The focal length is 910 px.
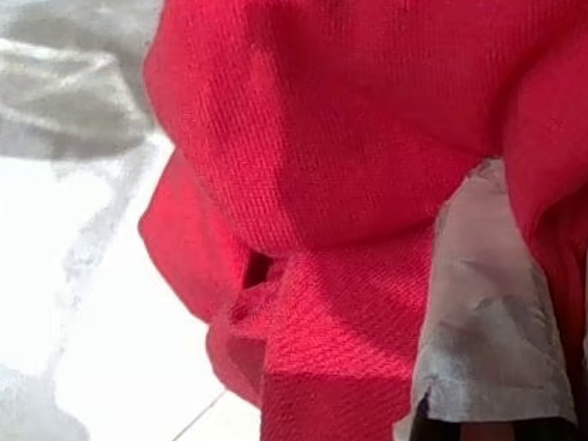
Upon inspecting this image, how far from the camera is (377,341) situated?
4.83 inches

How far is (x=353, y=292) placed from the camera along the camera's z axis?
0.126m

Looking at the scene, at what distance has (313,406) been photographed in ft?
0.411

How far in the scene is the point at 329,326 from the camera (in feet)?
0.412
